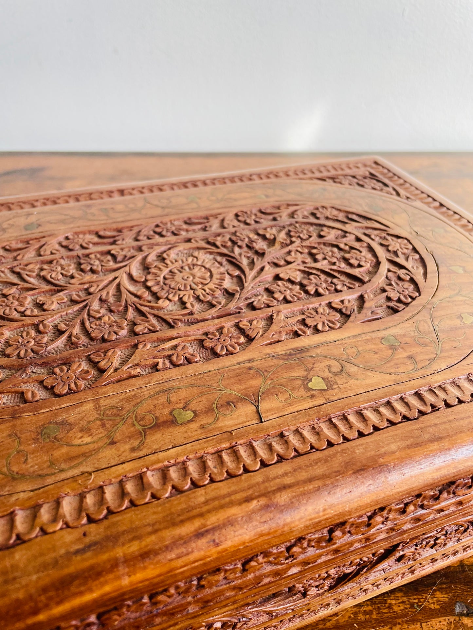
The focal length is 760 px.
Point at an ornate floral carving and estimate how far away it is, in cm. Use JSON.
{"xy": [68, 379], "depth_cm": 31.4}
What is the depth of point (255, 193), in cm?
46.0
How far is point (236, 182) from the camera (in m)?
0.475
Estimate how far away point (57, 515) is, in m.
0.269
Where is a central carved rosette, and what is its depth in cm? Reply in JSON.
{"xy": [187, 280], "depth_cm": 37.6}
